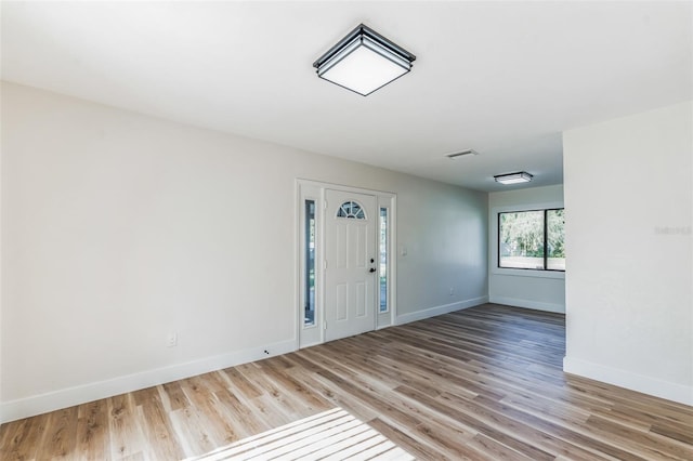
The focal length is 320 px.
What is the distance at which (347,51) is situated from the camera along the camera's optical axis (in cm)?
188

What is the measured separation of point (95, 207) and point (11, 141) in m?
0.70

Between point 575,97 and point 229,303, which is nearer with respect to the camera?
point 575,97

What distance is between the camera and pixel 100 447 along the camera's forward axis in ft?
6.89

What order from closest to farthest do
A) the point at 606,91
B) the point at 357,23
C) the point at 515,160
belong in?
the point at 357,23, the point at 606,91, the point at 515,160

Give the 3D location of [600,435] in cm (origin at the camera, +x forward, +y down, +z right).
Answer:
(222, 144, 179)

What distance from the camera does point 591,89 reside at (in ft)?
8.04

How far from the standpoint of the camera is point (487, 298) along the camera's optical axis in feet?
23.7

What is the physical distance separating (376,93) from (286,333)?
2918 millimetres

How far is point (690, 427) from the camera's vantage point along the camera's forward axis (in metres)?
2.31

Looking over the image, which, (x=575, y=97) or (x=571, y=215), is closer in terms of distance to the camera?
(x=575, y=97)

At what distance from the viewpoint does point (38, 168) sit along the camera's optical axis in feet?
8.25

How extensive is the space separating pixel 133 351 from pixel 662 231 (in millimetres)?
4873

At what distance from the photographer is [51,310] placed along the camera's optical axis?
254 cm

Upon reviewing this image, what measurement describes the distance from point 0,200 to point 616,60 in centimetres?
446

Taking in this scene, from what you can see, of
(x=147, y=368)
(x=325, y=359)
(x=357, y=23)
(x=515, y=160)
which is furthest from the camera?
(x=515, y=160)

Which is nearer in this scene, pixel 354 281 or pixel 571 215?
pixel 571 215

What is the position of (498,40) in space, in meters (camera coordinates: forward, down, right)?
(1.87, -1.12, 0.90)

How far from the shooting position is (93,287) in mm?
2715

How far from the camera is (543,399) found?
2.72 metres

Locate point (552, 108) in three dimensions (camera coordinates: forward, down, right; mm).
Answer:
(2814, -1086, 1839)

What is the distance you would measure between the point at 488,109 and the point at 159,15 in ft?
8.40

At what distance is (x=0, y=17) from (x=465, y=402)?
401 cm
